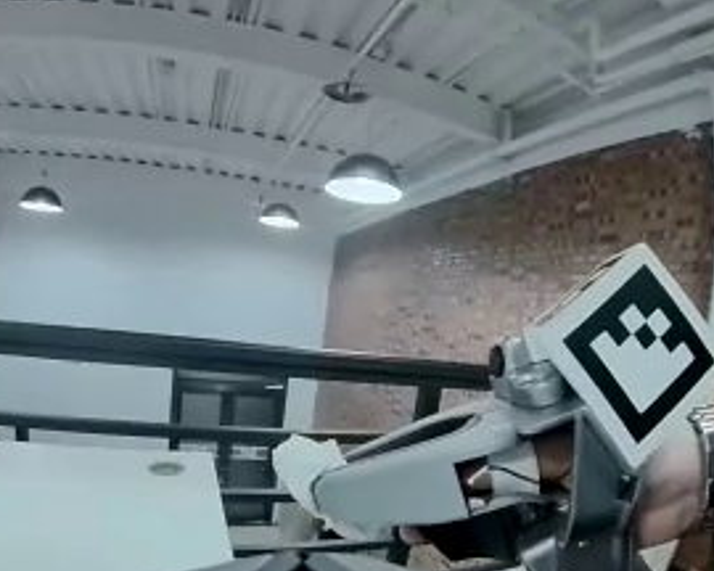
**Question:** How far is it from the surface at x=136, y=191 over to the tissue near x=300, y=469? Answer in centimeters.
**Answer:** 621

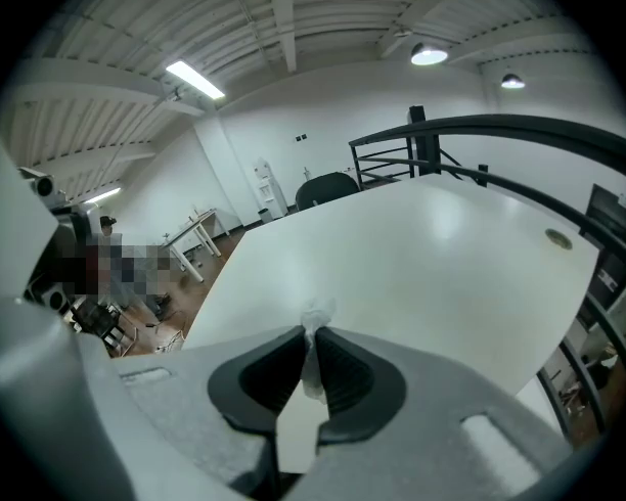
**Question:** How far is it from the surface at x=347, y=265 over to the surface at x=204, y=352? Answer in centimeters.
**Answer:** 25

